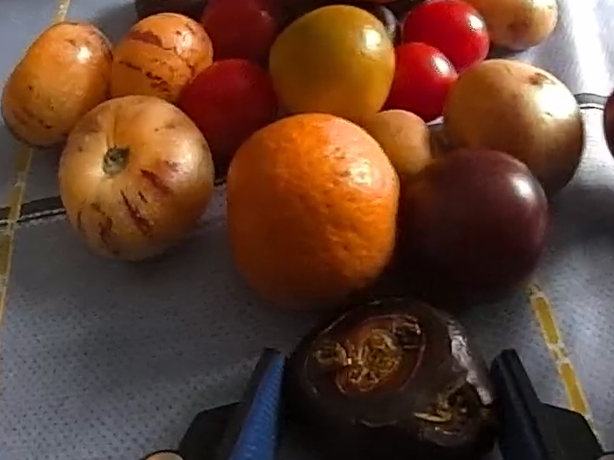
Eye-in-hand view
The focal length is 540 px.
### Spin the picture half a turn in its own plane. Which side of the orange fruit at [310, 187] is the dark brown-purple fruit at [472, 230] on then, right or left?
left

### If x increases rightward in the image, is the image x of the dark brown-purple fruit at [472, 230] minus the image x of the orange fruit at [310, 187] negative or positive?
positive

